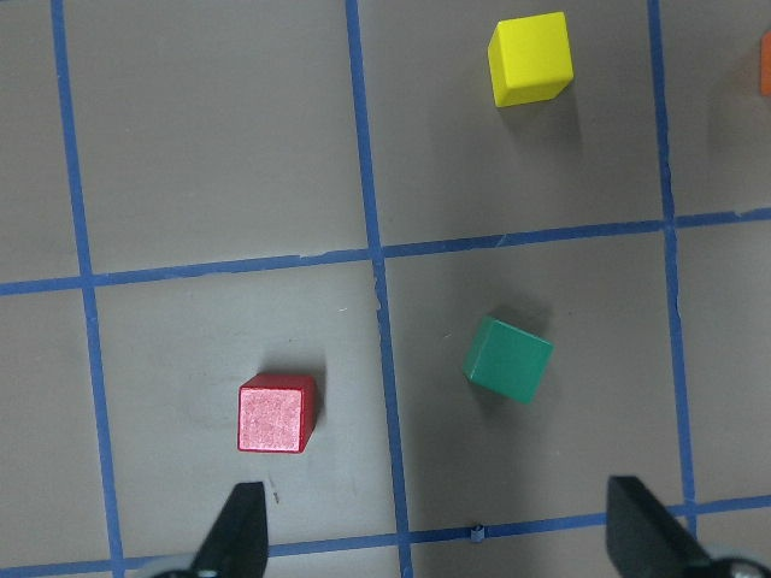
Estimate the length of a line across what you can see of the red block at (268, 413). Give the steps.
Real span ≈ 5.7 cm
Opposite edges: (239, 413), (313, 413)
Apparent span = 313 − 239 = 74 px
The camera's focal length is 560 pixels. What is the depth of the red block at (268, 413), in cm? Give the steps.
Depth = focal length × real span ÷ apparent span = 560 × 5.7 ÷ 74 = 43.1 cm
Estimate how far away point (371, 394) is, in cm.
46.0
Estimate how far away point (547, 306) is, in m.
0.46
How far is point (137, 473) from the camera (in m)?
0.46
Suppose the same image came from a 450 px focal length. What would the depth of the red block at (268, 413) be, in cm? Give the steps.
Depth = focal length × real span ÷ apparent span = 450 × 5.7 ÷ 74 = 34.7 cm
